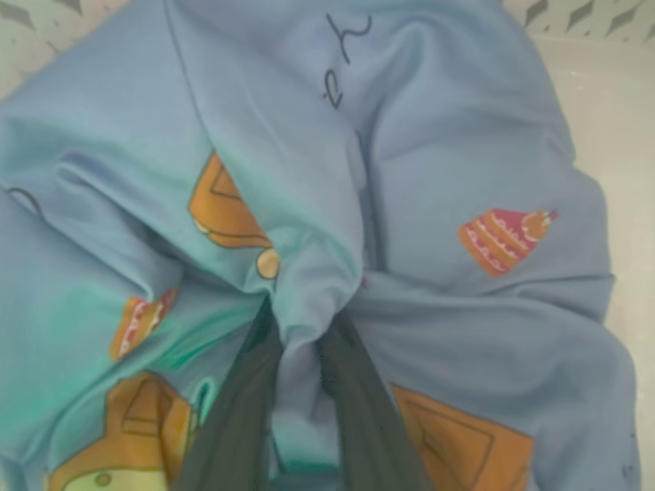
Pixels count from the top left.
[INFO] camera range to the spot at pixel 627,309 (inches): 4.3
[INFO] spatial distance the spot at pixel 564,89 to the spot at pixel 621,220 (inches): 1.8
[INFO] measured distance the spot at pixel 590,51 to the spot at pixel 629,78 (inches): 0.6
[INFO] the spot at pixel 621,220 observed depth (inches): 4.1
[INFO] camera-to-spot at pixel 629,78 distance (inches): 3.6
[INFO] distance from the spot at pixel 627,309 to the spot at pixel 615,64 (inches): 2.9
